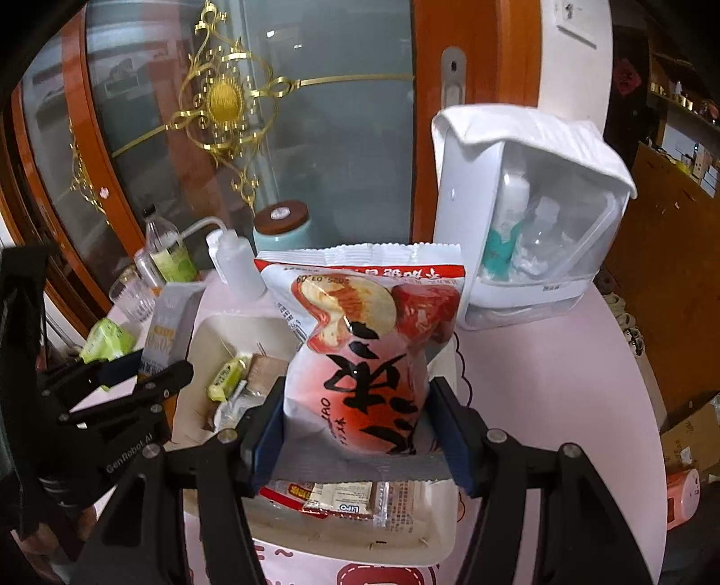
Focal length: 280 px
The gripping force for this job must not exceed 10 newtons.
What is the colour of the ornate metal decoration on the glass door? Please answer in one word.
Gold
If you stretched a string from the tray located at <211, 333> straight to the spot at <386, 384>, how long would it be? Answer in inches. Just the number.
12.9
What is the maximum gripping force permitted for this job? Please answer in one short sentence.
The maximum permitted gripping force is 10 newtons.
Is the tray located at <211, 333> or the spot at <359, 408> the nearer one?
spot at <359, 408>
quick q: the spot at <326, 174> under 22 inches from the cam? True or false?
true
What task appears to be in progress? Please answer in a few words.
Gripping and moving a snack package
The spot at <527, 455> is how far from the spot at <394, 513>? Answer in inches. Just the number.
8.1
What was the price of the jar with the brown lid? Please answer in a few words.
Cannot be determined from the photo
